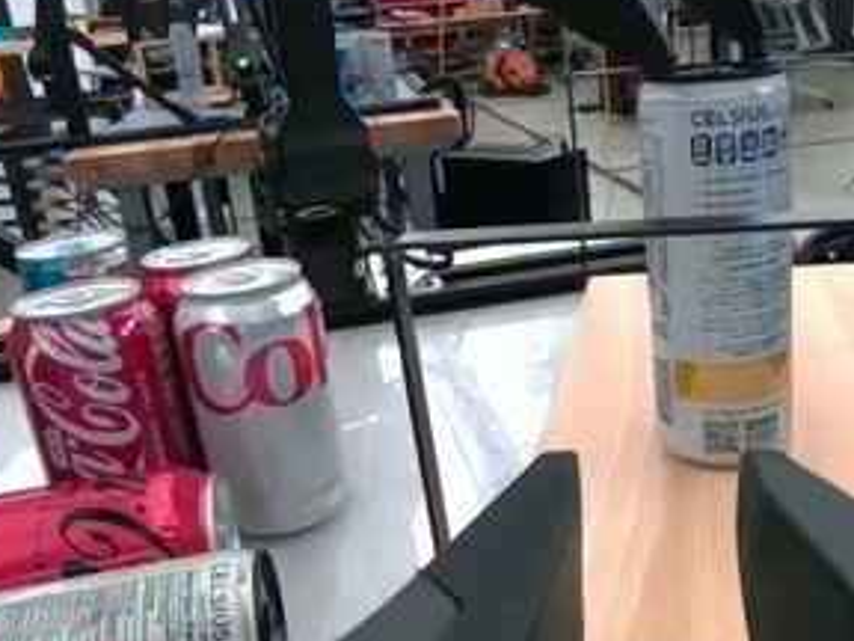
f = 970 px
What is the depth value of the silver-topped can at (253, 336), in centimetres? About 42.9 cm.
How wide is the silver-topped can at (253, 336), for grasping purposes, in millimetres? About 64 mm.
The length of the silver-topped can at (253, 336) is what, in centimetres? About 12.9 cm.
